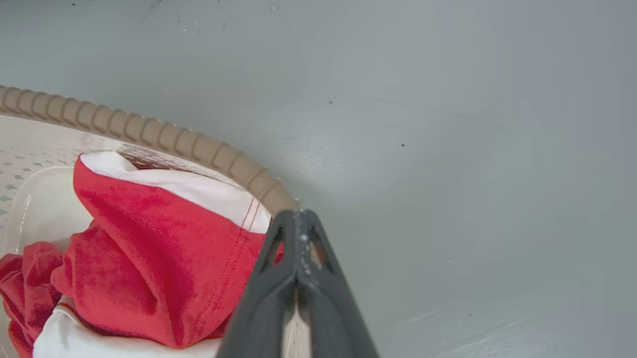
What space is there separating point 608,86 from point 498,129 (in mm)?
91

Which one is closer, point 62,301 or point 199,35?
point 62,301

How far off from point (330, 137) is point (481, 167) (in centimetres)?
12.3

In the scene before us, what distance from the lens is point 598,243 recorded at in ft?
0.939

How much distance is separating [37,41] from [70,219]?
176 millimetres

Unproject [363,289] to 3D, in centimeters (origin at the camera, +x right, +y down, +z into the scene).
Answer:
(3.6, 9.0, 28.9)

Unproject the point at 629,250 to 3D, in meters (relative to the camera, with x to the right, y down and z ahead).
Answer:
(0.243, 0.056, 0.285)

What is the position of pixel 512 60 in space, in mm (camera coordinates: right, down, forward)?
(155, -95, 298)

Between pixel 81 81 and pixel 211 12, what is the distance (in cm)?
13.8

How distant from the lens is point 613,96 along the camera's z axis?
0.293 meters

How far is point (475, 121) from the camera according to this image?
29.6 centimetres

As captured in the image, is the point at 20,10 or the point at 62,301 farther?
the point at 20,10

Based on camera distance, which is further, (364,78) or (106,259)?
(364,78)

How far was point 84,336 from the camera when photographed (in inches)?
8.11

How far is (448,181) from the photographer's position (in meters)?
0.294

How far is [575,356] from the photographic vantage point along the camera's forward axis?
280mm

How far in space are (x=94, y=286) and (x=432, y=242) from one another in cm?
25.0

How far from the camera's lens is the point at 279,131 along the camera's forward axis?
0.996ft

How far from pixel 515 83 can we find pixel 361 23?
0.133 metres

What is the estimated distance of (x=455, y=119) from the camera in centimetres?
29.7

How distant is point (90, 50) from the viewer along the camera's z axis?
31.4 centimetres
